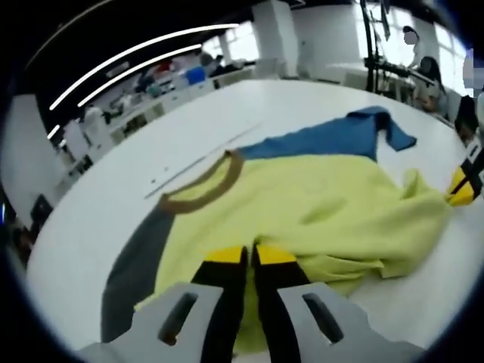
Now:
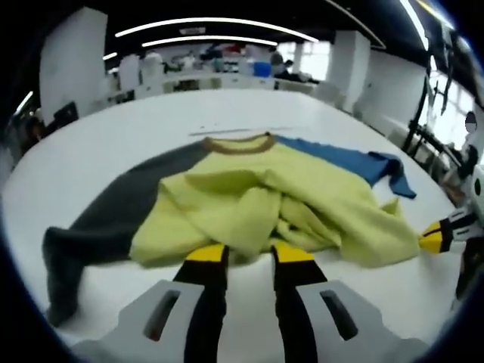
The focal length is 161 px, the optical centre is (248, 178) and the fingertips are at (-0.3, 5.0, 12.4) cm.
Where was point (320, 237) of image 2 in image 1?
[359, 273]
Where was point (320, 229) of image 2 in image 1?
[355, 266]
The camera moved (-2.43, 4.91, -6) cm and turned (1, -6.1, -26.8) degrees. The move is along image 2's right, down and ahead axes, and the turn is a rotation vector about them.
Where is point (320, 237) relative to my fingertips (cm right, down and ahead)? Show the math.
Match in image 1: (359, 273)
Lens distortion: too large to triangulate
Depth by eye ≈ 13.3 cm
Right of the camera ≈ 6.8 cm
Down from the camera ≈ 5.6 cm
From the fingertips = (right, down, depth) − fingertips = (6.8, 5.6, 13.3) − (-0.3, 5.0, 12.4) = (7.1, 0.6, 0.9) cm
If I closed now, would that point be between the fingertips? no
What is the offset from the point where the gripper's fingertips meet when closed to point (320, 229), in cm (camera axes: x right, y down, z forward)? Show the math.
Match in image 1: (355, 266)
Lens distortion: too large to triangulate
Depth by eye ≈ 13.0 cm
Right of the camera ≈ 6.5 cm
Down from the camera ≈ 4.6 cm
From the fingertips = (right, down, depth) − fingertips = (6.5, 4.6, 13.0) − (-0.3, 5.0, 12.4) = (6.8, -0.4, 0.6) cm
If I closed now, would that point be between the fingertips? no
